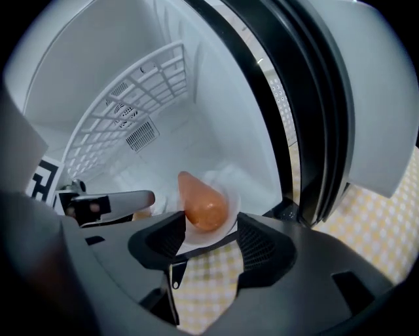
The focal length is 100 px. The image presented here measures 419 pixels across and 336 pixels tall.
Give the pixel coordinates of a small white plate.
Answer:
[225,226]

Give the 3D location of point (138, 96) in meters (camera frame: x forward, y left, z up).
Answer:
(0.117, 0.115, 0.111)

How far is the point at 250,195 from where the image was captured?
128mm

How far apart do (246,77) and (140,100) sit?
0.17 m

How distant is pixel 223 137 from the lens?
0.563ft

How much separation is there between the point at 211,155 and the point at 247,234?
22.9 cm

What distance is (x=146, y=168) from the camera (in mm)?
268

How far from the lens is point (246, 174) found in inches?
6.10

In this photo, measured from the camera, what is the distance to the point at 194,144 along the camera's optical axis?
0.27 meters

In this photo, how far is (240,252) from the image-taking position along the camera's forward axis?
0.12 metres

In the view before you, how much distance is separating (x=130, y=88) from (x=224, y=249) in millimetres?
274

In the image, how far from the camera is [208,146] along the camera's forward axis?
0.895 ft

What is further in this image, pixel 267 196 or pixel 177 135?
pixel 177 135

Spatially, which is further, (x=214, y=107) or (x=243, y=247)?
(x=214, y=107)

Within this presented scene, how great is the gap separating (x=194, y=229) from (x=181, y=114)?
258 millimetres

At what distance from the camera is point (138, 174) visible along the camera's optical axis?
0.27 meters

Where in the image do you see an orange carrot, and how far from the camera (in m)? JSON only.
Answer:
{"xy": [201, 201], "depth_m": 0.094}

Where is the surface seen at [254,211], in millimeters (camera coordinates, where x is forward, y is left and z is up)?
(112, -54, -57)
